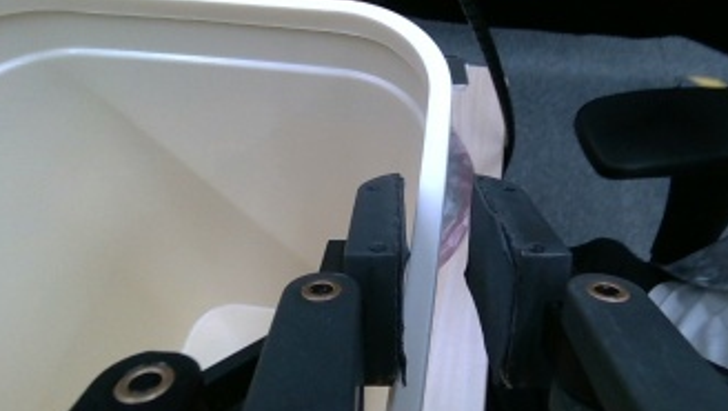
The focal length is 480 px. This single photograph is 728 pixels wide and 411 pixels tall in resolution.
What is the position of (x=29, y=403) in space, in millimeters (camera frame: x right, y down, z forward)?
(-138, 82, 211)

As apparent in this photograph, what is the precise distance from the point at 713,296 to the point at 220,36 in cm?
43.7

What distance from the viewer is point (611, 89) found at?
4.165 feet

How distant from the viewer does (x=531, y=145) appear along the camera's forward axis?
1193 mm

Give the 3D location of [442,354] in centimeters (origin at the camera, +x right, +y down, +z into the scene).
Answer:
(6.3, 11.8, 38.3)

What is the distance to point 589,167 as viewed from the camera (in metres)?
1.14

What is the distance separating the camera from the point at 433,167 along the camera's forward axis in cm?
9.8

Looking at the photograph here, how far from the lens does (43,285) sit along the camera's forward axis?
0.693 feet

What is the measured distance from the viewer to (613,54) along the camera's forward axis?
1338 millimetres

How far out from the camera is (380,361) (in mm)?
78

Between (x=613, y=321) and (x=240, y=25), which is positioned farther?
(x=240, y=25)

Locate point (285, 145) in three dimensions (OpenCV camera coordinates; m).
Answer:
(-0.032, -0.025, 0.199)

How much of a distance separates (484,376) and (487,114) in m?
0.29

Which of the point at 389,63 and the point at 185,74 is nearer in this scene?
the point at 389,63

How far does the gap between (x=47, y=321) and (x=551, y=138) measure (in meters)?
1.18

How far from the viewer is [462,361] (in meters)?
0.38

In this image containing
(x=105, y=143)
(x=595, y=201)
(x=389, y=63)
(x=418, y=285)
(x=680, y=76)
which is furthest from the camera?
(x=680, y=76)

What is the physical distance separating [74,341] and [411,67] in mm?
200

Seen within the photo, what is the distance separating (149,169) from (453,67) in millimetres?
422

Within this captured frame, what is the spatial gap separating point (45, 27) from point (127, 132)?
0.05m

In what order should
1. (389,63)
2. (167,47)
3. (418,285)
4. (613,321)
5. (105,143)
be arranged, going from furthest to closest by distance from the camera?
1. (105,143)
2. (167,47)
3. (389,63)
4. (418,285)
5. (613,321)

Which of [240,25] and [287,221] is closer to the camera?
[240,25]

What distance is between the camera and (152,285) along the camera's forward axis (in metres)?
0.26
